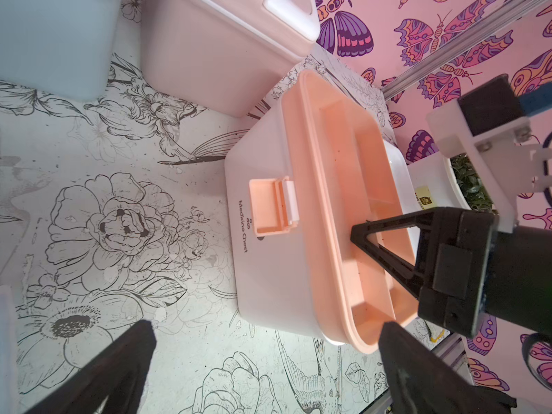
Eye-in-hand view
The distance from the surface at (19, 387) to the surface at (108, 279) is 79mm.
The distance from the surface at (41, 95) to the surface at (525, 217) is 901mm.
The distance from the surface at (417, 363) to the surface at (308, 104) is 174mm.
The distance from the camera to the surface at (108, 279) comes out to 200mm.
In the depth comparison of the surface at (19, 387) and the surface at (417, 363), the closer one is the surface at (417, 363).
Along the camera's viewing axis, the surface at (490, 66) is 641mm out.
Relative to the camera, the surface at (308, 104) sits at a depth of 194mm.
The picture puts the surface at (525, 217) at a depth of 577mm.
